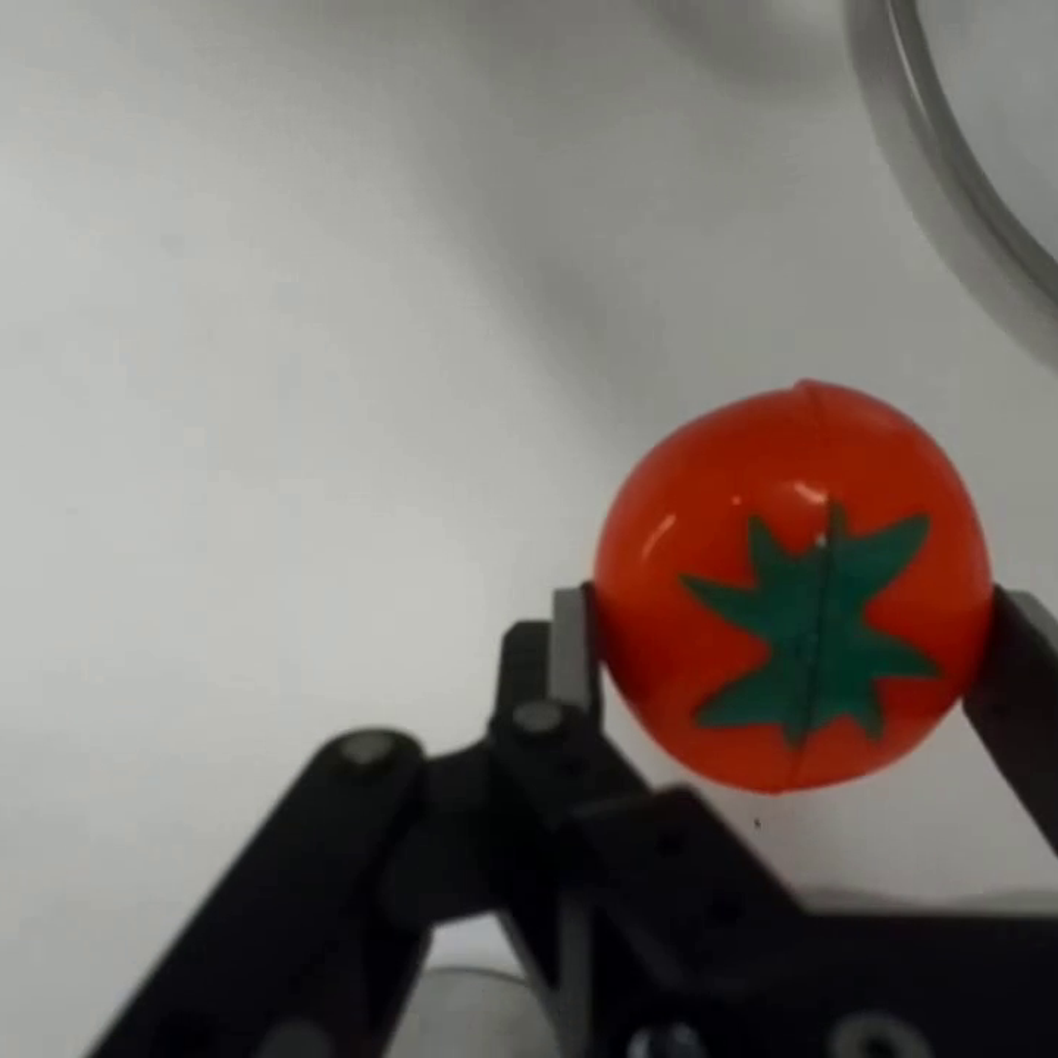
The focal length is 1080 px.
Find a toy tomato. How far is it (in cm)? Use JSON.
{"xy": [795, 585], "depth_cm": 14.1}
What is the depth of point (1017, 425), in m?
0.23
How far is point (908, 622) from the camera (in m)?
0.14
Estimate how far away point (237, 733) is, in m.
0.29
